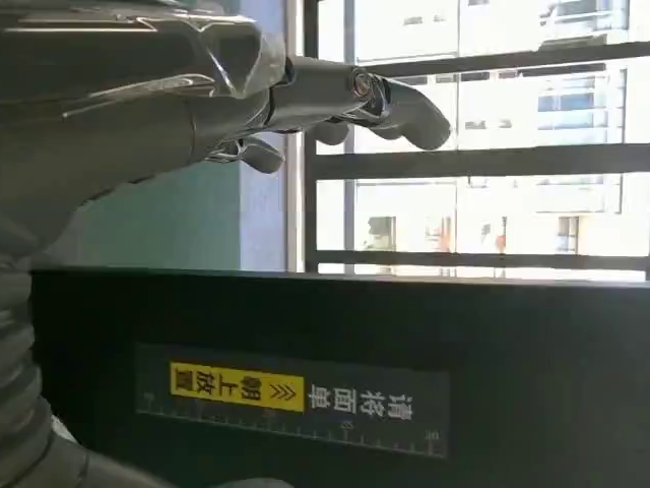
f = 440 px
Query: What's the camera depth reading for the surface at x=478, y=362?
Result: 22.0 cm
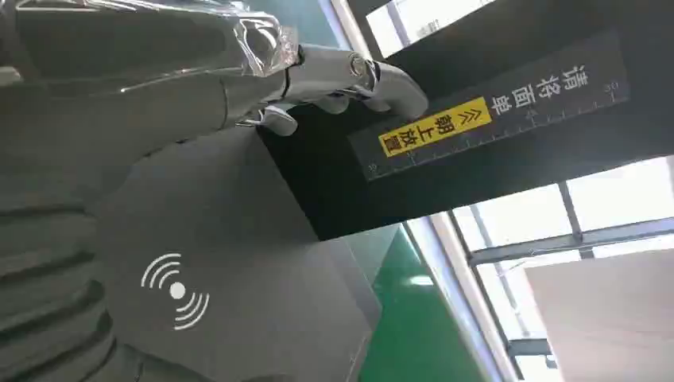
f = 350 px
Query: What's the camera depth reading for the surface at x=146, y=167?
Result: 26.0 cm
